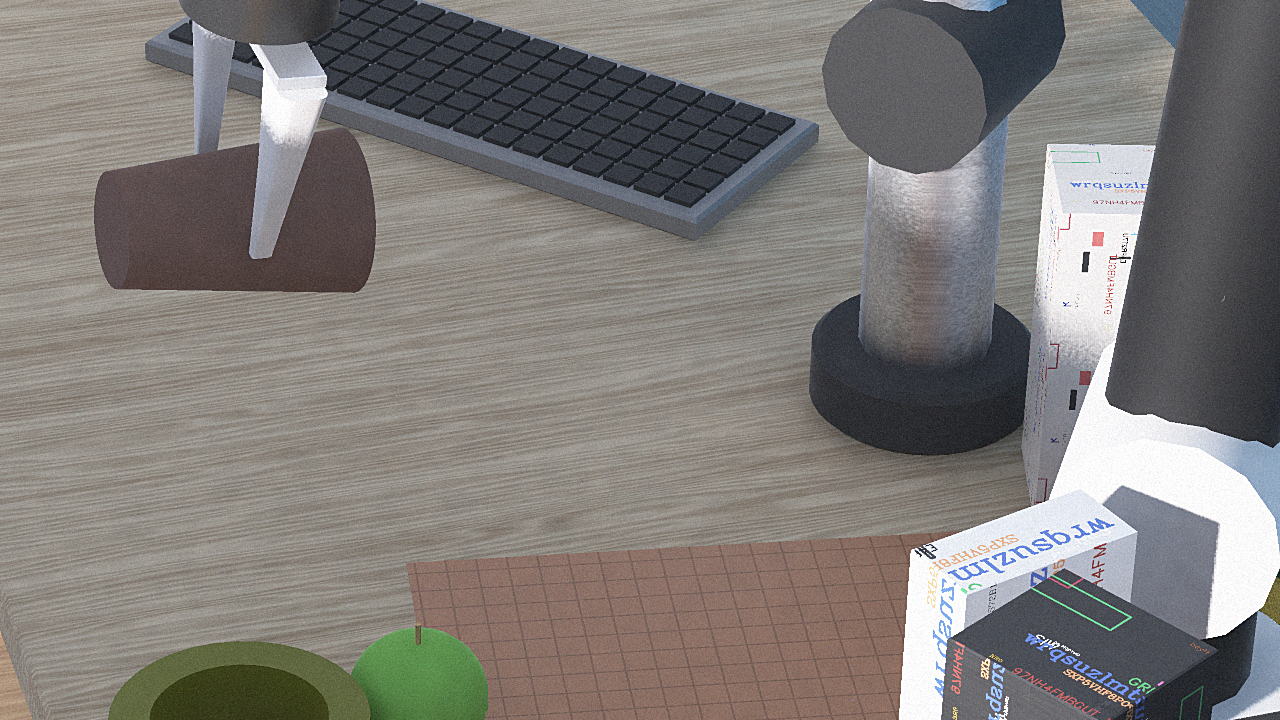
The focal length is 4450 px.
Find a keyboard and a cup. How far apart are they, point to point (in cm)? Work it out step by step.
Keyboard: at (534, 112), depth ≈ 241.3 cm
Cup: at (213, 218), depth ≈ 194.0 cm
Difference in the image plane ≈ 14.8 cm
Depth difference = 241.3 - 194.0 = 47.3 cm
Distance = √(difference in the image plane² + depth difference²) = √(14.8² + 47.3²) = 49.6 cm
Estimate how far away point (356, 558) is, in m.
2.07
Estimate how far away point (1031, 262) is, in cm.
232.3
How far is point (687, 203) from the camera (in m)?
2.33
